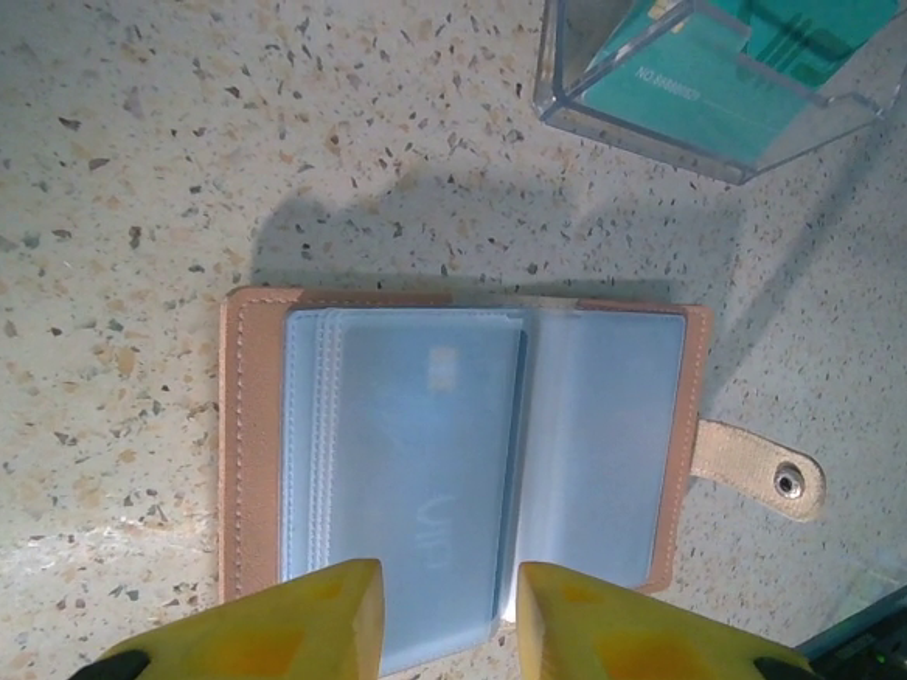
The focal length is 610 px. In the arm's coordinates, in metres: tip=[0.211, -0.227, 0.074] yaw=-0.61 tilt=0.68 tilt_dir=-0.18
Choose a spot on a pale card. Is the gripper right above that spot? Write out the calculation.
Pale card: at (410, 451)
Going straight down, the gripper lands at: (307, 482)
Error right in the picture ≈ 0.026 m
Error up in the picture ≈ 0.003 m
Picture right, in the arm's axes = (cos(yaw), sin(yaw)) = (cos(-0.61), sin(-0.61)) = (0.820, -0.573)
Picture up, in the arm's axes = (-sin(yaw), cos(yaw)) = (0.573, 0.820)
Move = error right × picture right + error up × picture up = 0.026 × (0.820, -0.573) + 0.003 × (0.573, 0.820) = (0.023, -0.012) m
Target = tip + move = (0.211, -0.227) + (0.023, -0.012) = (0.234, -0.239) m
Length of the move = √(0.023² + (-0.012)²) = 0.026 m
Lined up (within 0.02 m)? 0.026 ≥ 0.02, so no
